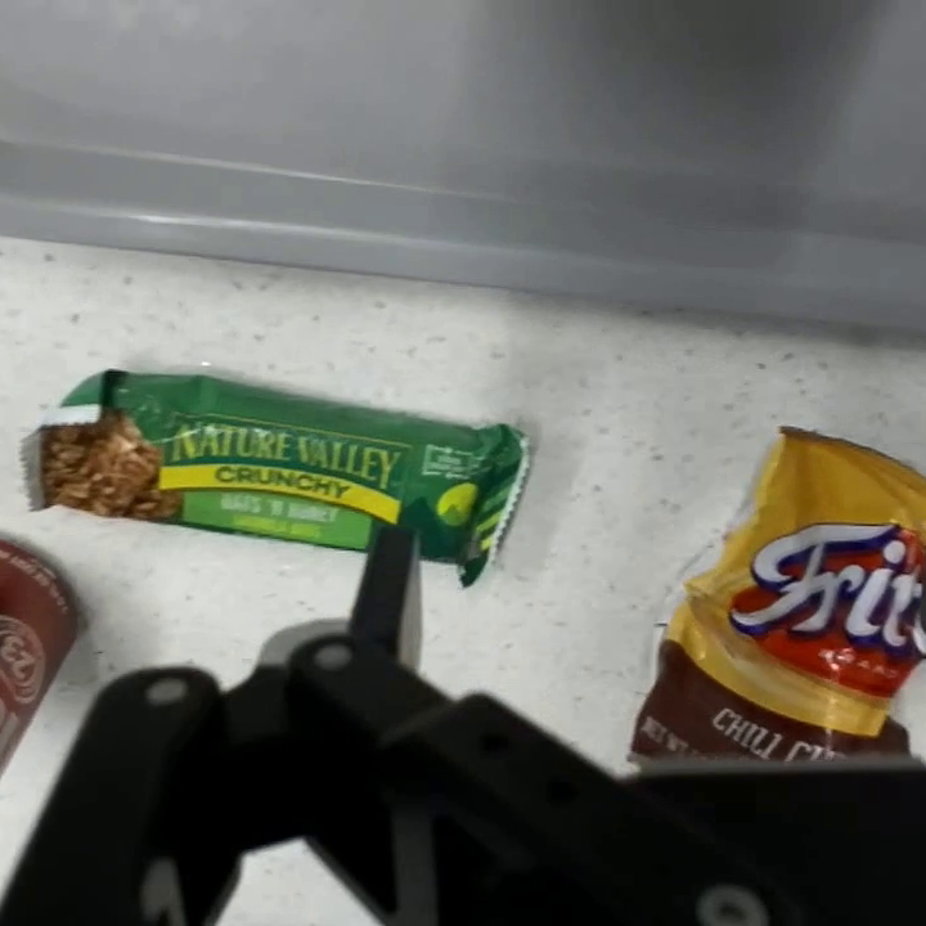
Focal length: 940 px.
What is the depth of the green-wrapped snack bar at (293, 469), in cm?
26.0
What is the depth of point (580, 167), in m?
0.25
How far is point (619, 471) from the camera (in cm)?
29.3
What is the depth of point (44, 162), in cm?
23.5
